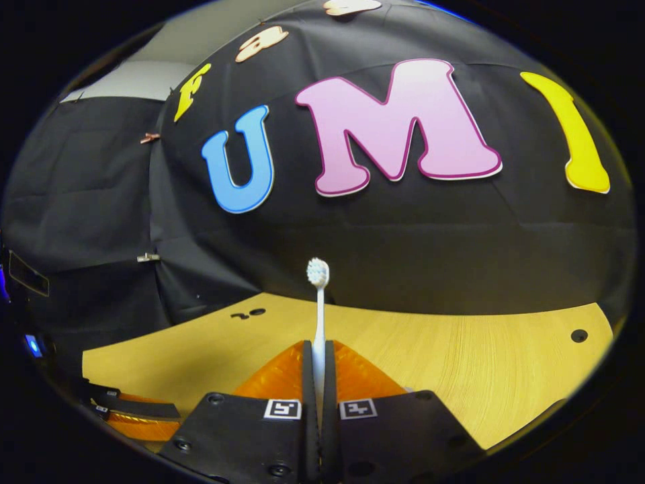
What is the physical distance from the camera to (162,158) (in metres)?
0.781

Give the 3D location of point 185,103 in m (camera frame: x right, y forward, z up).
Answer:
(-0.582, 0.607, 0.693)

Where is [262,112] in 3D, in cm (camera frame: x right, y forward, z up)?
(-15.0, 44.9, 37.9)

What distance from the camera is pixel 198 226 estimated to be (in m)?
0.749

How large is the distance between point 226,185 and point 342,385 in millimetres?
645

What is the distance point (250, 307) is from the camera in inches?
25.52

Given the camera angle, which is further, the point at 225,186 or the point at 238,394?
the point at 225,186

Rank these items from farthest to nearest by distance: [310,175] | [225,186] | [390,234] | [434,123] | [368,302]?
[225,186], [368,302], [310,175], [390,234], [434,123]

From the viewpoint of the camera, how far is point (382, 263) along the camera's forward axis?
1.385 feet

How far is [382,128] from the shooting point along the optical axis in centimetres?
32.7

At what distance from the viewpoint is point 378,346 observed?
351 mm

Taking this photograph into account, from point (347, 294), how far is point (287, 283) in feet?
0.676

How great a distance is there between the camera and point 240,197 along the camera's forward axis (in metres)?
0.572

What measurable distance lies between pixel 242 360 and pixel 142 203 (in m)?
0.971

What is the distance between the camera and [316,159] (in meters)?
0.417

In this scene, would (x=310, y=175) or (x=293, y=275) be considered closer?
(x=310, y=175)

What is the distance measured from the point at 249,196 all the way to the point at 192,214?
0.379 metres

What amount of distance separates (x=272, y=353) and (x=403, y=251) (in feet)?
1.135

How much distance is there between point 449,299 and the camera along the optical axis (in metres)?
0.361

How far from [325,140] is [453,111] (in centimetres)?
25.8

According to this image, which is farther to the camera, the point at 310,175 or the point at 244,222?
the point at 244,222

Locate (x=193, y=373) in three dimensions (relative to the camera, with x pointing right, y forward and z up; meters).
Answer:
(-0.256, 0.296, -0.295)

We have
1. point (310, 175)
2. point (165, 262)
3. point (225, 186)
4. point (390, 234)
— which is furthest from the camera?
point (165, 262)
